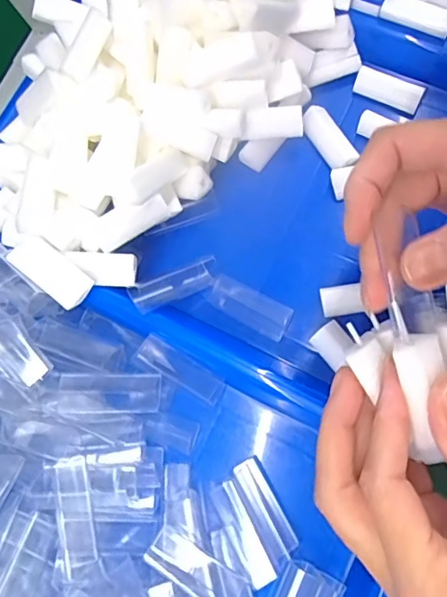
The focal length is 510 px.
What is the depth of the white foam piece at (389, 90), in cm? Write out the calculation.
Opposite edges: (355, 79), (420, 102)
Actual size: about 4.7 cm
Apparent size = sqrt((420 - 355)^2 + (102 - 79)^2) = 69 px
Distance from the camera = focal length * actual size / apparent size = 510 * 4.7 / 69 = 34.7 cm
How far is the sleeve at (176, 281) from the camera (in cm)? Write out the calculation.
Opposite edges: (130, 299), (213, 267)
Actual size: about 5.4 cm
Apparent size = sqrt((213 - 130)^2 + (299 - 267)^2) = 89 px
Distance from the camera = focal length * actual size / apparent size = 510 * 5.4 / 89 = 30.9 cm
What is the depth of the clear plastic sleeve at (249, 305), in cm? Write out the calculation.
Opposite edges: (209, 288), (287, 328)
Actual size: about 5.5 cm
Apparent size = sqrt((287 - 209)^2 + (328 - 288)^2) = 88 px
Distance from the camera = focal length * actual size / apparent size = 510 * 5.5 / 88 = 31.9 cm
